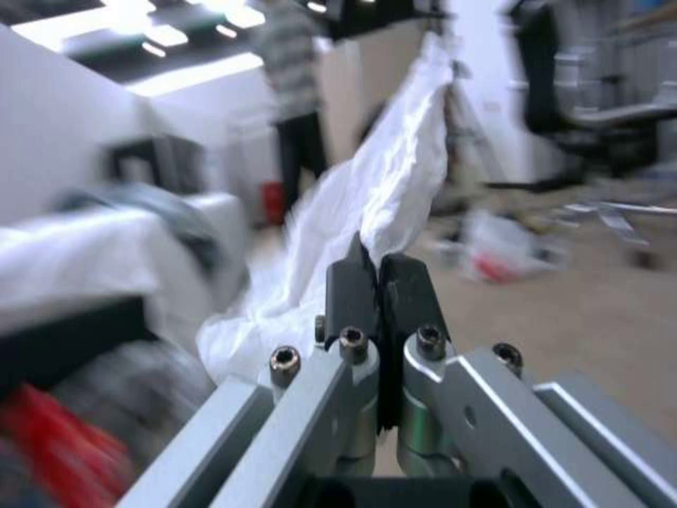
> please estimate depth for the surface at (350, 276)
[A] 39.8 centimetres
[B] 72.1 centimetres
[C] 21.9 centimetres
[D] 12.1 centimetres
D
